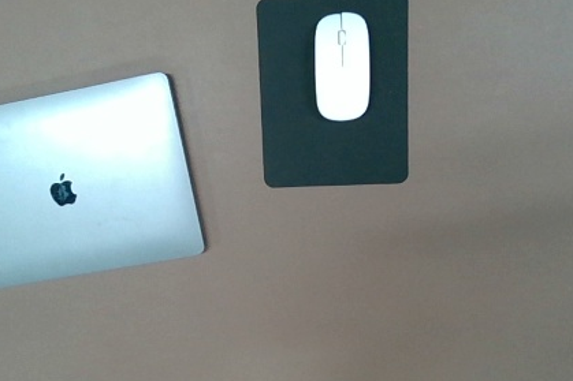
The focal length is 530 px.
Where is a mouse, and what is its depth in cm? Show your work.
Pixel: (342, 32)
Edges: (342, 12), (342, 120)
Size in the image = 120 − 12 = 108 px
Real size ≈ 11.3 cm
Distance = focal length × real size ÷ size in the image = 530 × 11.3 ÷ 108 = 55.5 cm
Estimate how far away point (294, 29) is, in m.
0.582
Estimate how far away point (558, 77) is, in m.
0.579
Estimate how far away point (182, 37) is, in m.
0.590
